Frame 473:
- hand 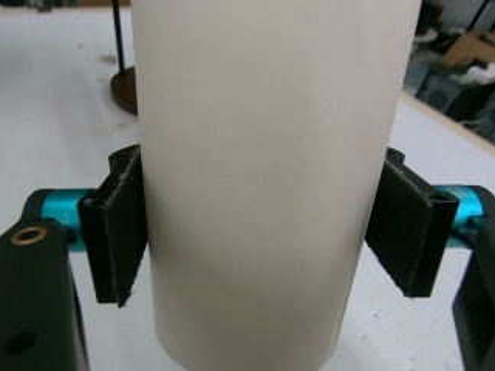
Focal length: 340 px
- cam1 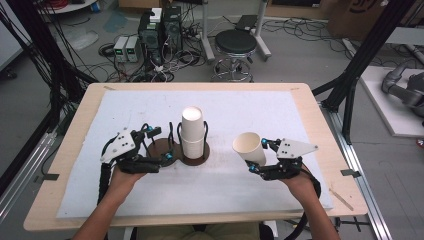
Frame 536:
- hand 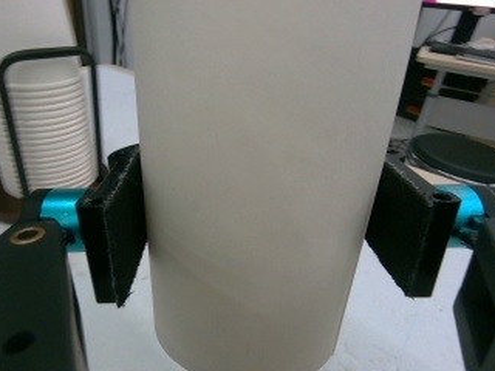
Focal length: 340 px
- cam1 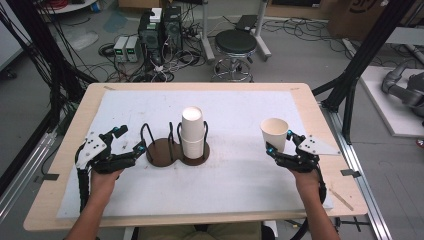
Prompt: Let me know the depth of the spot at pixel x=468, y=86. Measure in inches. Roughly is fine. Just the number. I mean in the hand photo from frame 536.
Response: 81

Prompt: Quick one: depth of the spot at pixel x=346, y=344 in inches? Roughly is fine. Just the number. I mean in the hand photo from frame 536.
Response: 8

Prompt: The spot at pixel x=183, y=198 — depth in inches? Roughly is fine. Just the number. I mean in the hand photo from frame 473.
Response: 3

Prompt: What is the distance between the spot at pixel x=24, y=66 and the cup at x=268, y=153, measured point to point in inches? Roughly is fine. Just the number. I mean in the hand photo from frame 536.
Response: 9

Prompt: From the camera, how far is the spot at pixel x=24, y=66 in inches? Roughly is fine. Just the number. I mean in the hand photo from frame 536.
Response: 8

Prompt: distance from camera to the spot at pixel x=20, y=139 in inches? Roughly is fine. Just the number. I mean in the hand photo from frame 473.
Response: 11

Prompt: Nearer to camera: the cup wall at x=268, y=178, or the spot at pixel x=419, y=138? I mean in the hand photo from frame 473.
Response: cup wall at x=268, y=178

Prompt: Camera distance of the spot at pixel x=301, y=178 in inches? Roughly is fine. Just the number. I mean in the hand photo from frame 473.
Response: 3

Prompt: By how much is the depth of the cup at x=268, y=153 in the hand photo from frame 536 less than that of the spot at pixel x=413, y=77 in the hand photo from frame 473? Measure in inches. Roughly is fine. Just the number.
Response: 93

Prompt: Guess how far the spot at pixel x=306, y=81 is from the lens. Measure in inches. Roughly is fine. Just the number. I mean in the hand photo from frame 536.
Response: 2

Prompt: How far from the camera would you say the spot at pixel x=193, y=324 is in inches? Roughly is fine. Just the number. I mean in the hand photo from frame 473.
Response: 3

